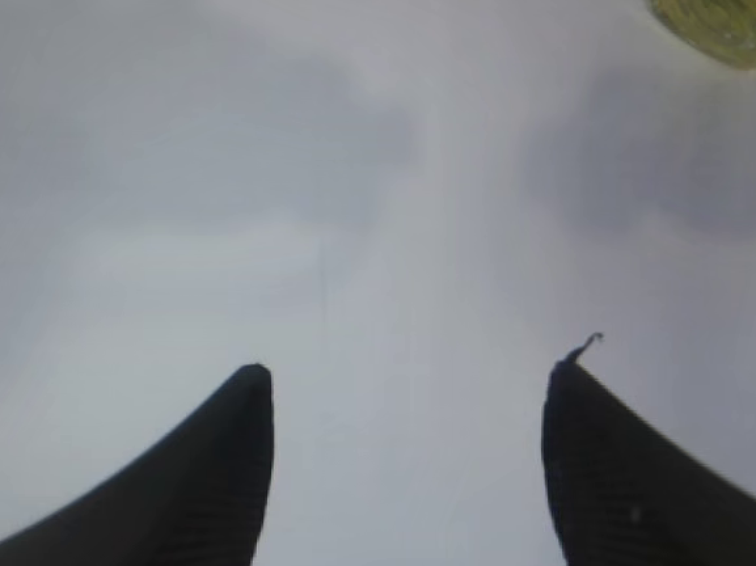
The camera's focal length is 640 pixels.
[request] Estimate the vertical offset, in the gripper's frame, from the end-effector axis to the bottle. Report lengths in cm.
[reply] up by 6.9 cm
[request] Would the gripper have to move left or right to meet the bottle?
[reply] right
